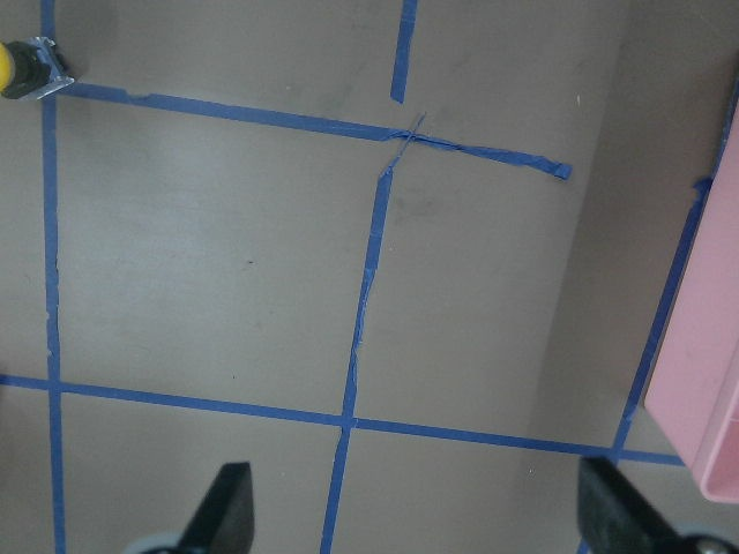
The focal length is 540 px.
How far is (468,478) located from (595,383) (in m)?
0.136

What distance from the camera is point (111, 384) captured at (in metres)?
0.439

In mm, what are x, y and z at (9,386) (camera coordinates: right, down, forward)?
(-296, 88, 438)

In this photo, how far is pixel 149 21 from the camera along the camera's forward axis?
0.362m

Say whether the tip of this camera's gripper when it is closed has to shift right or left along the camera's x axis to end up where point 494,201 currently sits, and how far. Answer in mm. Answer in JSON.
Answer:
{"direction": "right", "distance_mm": 80}

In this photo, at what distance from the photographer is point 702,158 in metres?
0.392

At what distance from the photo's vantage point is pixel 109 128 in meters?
0.381

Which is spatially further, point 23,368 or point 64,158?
point 23,368

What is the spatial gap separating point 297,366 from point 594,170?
0.273 meters

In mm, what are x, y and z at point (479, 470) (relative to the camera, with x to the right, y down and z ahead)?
(95, 167, 466)

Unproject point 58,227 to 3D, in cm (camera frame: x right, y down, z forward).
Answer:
(-23.4, -3.8, 40.1)

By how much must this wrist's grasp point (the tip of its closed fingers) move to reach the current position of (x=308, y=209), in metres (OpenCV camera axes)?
(-0.058, -0.110, 0.239)

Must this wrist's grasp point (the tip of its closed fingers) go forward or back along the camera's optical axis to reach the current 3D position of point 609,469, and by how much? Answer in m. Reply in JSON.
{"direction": "back", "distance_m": 0.026}

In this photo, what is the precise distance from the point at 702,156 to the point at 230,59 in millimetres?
347

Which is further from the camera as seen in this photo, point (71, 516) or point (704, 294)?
point (71, 516)

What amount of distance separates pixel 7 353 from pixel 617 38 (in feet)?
1.700

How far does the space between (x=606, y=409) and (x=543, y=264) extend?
0.142m

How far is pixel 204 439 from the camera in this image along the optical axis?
17.85 inches

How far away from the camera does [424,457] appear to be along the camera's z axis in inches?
18.18

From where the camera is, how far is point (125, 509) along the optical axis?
474 mm

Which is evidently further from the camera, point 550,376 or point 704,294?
point 550,376

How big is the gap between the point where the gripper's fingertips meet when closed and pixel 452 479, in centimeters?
33.5

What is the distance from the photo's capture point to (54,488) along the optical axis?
18.37 inches

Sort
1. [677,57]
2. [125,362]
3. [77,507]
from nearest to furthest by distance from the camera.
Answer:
1. [677,57]
2. [125,362]
3. [77,507]

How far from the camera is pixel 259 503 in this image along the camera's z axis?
473 millimetres

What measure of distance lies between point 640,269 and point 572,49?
6.83 inches

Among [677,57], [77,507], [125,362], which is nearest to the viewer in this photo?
[677,57]
